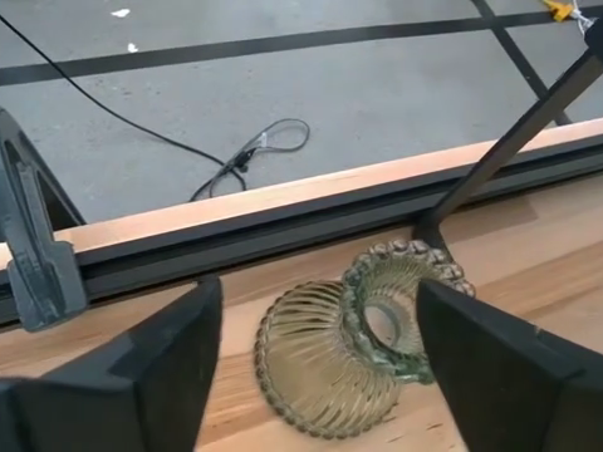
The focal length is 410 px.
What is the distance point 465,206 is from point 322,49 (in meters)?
1.403

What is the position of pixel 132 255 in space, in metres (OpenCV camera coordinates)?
(-0.073, 0.013, 0.172)

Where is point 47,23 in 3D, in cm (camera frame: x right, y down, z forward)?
(-83.4, -66.5, 129.6)

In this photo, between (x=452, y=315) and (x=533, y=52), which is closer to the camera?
(x=452, y=315)

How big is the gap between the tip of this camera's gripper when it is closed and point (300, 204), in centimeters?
9.0

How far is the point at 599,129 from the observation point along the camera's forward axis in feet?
0.827

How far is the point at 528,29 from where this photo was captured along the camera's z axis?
69.76 inches

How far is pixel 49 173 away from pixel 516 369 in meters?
0.230

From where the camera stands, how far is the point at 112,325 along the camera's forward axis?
0.567 ft

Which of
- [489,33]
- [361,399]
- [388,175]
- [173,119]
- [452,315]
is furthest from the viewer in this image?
[489,33]

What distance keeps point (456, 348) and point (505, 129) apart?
1.618 meters

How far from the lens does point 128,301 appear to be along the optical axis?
178 millimetres

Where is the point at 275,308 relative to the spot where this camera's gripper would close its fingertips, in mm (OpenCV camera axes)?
(-18, 17, 76)

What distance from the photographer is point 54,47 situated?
1265 mm

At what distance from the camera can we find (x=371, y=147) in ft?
4.405

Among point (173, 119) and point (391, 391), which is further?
point (173, 119)

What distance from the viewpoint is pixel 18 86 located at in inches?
46.51

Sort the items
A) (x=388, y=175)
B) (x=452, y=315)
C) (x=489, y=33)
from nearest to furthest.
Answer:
(x=452, y=315) < (x=388, y=175) < (x=489, y=33)

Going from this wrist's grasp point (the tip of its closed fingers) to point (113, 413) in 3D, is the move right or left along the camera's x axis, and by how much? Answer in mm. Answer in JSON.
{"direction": "left", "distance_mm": 30}

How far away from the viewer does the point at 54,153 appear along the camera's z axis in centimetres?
111.6

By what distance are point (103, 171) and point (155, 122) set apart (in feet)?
0.721

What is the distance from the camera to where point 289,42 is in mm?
1469

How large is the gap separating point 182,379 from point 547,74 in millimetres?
1989

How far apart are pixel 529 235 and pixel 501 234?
0.017 metres

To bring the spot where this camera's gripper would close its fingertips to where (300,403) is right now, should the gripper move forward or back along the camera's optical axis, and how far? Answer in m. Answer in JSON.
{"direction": "forward", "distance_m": 0.061}

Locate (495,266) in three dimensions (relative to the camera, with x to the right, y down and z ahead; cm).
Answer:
(10.4, 2.2, 22.1)

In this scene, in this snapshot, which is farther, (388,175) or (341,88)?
(341,88)
